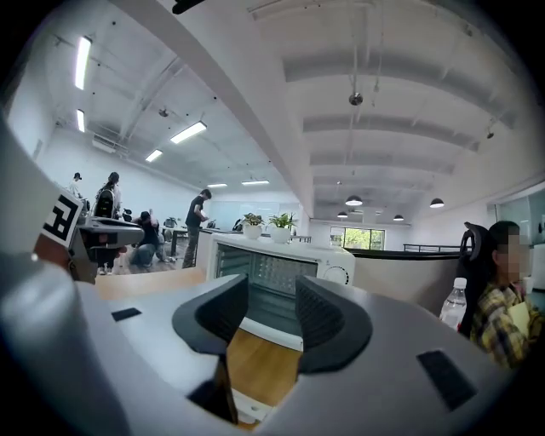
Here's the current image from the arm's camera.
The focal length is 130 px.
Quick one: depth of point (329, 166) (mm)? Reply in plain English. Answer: The depth of point (329, 166) is 3932 millimeters.
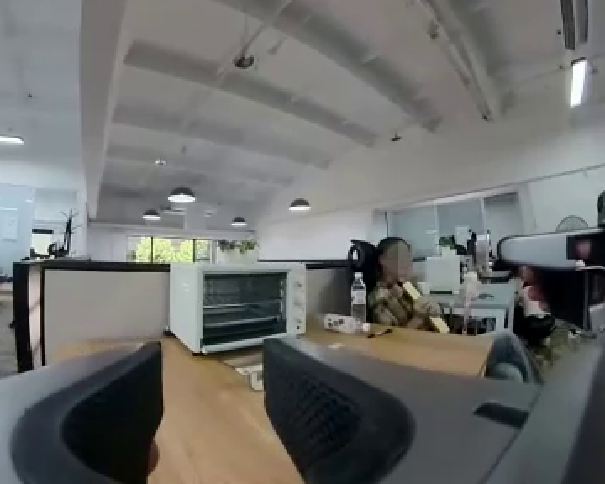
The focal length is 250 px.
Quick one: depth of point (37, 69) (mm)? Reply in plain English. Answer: The depth of point (37, 69) is 1667 millimeters.
